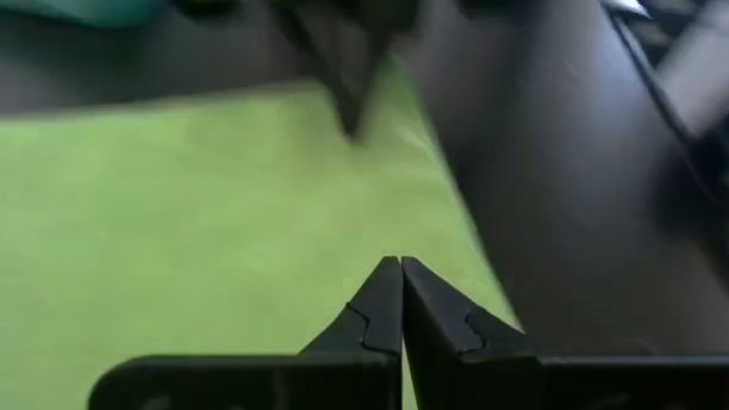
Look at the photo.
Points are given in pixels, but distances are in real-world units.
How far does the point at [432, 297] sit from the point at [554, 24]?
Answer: 33.4 cm
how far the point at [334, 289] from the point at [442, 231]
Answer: 5.9 cm
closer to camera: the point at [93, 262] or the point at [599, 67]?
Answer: the point at [93, 262]
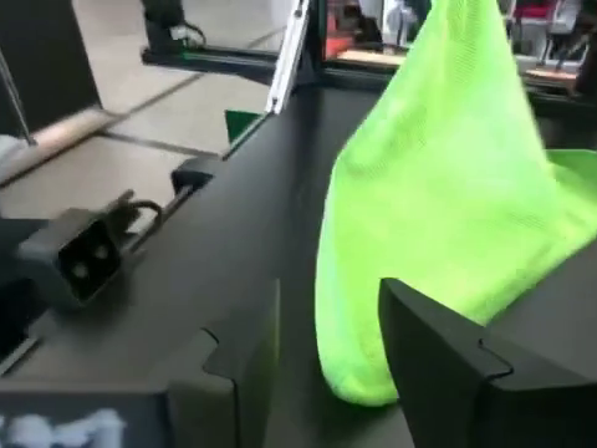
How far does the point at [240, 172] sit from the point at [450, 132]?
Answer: 19.1 cm
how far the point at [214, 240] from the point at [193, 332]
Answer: 8.1 cm
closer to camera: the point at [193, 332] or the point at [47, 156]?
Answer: the point at [193, 332]
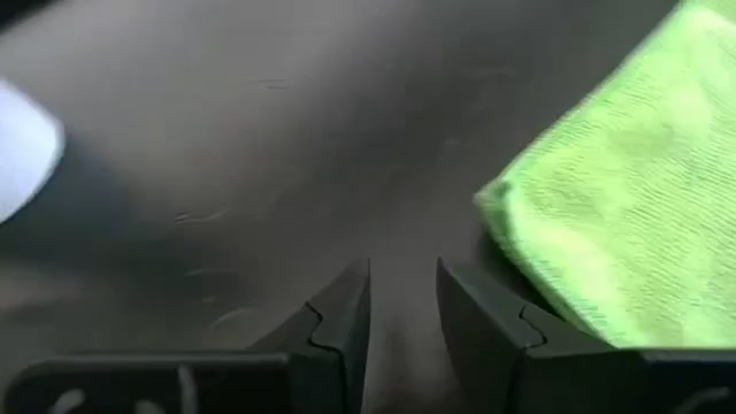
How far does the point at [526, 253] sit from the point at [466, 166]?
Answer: 5.2 cm
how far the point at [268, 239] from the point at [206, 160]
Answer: 6.6 cm
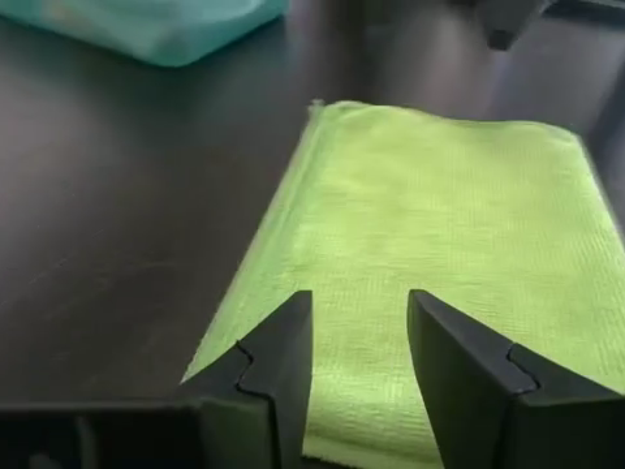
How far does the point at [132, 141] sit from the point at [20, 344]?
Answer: 13.0 cm
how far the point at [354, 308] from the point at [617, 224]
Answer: 15.1 cm
